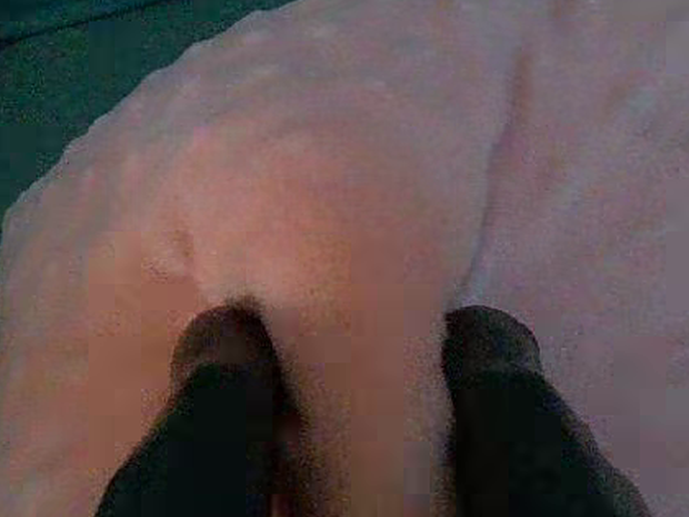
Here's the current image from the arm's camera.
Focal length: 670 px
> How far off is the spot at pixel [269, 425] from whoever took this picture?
The camera is 0.069 metres from the spot at pixel [269, 425].
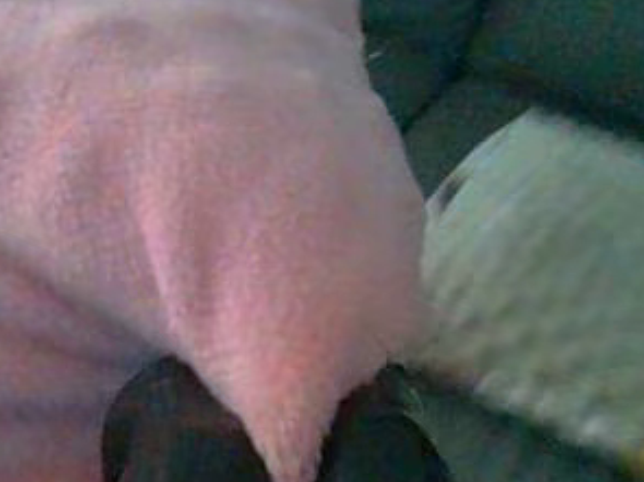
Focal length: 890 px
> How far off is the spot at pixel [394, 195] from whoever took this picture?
The camera is 0.100 metres from the spot at pixel [394, 195].
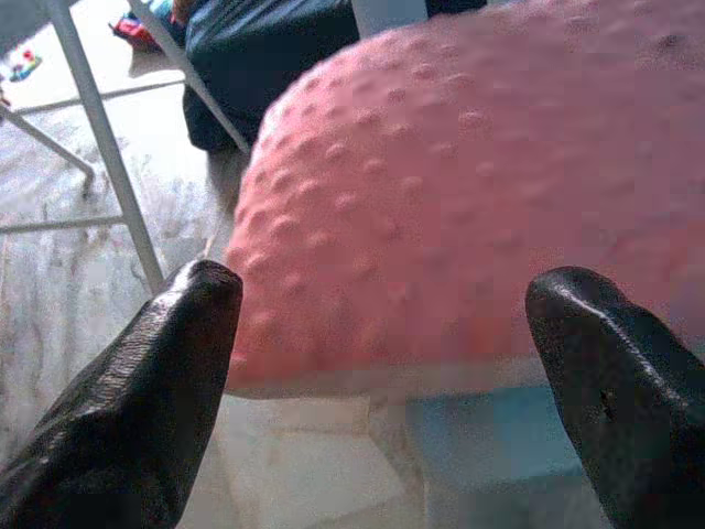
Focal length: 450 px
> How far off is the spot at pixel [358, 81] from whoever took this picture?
The camera is 0.192 metres from the spot at pixel [358, 81].
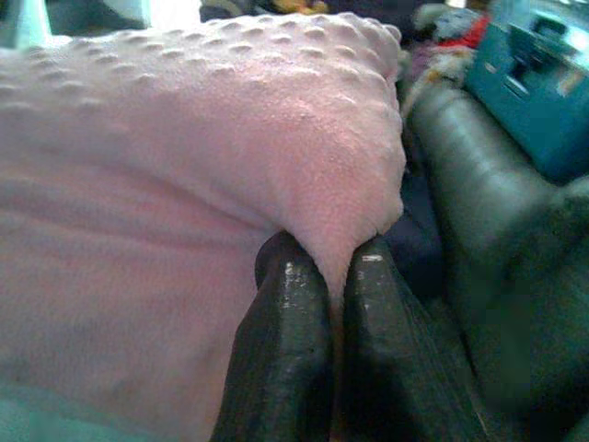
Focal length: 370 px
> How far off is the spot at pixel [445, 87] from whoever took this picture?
The camera is 1.098 metres from the spot at pixel [445, 87].
